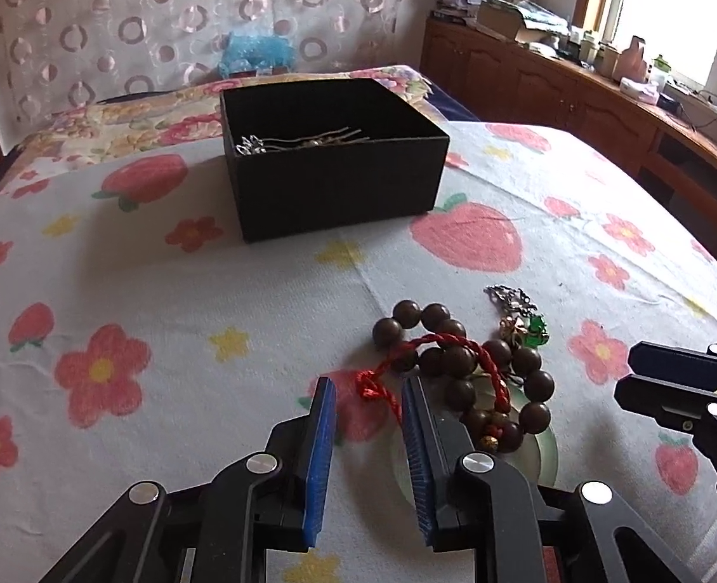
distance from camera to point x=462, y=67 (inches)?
68.0 in.

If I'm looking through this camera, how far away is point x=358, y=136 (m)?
0.305 m.

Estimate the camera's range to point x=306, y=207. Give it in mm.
216 mm.

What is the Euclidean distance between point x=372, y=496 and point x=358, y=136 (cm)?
26.8 cm.

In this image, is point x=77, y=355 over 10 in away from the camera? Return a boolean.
False

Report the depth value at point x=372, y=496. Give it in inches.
5.1 in.

